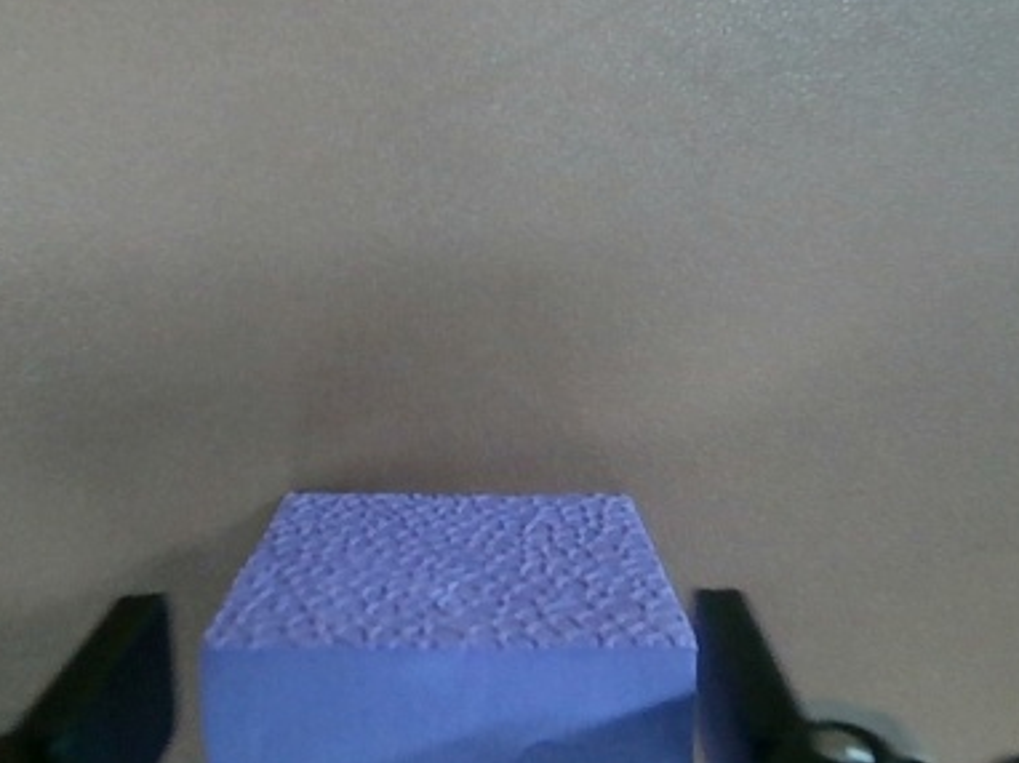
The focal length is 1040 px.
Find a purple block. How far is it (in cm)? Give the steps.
Pixel: (449, 681)
Edges: (204, 688), (694, 688)
Size in the image = 694 − 204 = 490 px
True size ≈ 5.9 cm
Distance = focal length × true size ÷ size in the image = 1040 × 5.9 ÷ 490 = 12.5 cm
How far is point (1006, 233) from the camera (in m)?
0.182
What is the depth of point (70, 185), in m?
0.177
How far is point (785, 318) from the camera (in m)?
0.182
